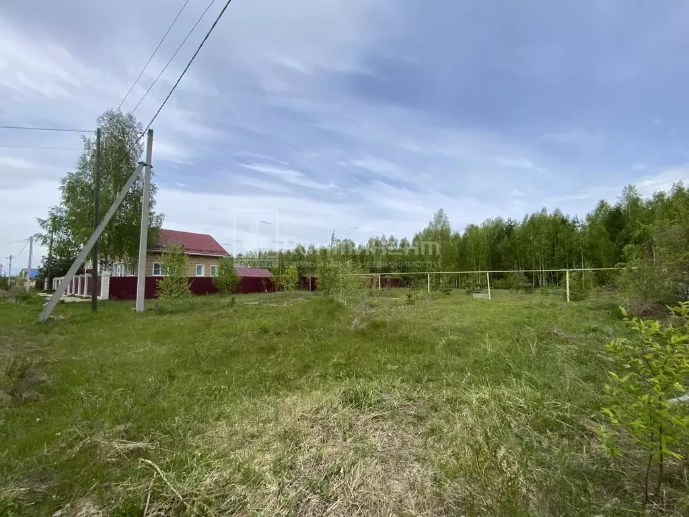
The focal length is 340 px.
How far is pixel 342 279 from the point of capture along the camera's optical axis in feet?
37.0

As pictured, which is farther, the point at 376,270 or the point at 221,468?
the point at 376,270

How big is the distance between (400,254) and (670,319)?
54.7ft

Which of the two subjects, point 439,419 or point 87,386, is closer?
point 439,419

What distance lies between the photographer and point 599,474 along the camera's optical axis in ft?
6.03

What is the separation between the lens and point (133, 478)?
1.91 m

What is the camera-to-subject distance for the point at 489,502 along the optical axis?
5.34 ft

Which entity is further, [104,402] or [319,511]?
[104,402]

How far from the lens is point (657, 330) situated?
1542 mm

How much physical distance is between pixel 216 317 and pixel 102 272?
11667 mm

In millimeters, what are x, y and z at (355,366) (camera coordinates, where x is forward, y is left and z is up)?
(4328, -142, -1386)

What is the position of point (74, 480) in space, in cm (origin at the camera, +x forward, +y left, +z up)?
(193, 155, -127)

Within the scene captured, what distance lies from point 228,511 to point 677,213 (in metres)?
11.7

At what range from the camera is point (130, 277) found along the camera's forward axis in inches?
658

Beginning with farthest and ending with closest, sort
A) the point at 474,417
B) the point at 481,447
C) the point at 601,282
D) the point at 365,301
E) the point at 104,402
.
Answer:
the point at 601,282 > the point at 365,301 > the point at 104,402 > the point at 474,417 > the point at 481,447

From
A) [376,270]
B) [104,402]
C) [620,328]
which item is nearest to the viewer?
[104,402]

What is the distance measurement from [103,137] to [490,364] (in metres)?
21.4

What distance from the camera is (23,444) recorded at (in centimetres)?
238

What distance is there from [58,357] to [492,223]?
2024cm

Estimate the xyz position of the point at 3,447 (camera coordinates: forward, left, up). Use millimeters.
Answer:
(2346, 2371, -1317)

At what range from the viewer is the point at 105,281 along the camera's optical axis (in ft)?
54.6

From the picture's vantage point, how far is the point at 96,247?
12141 millimetres

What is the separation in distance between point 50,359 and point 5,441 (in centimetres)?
304
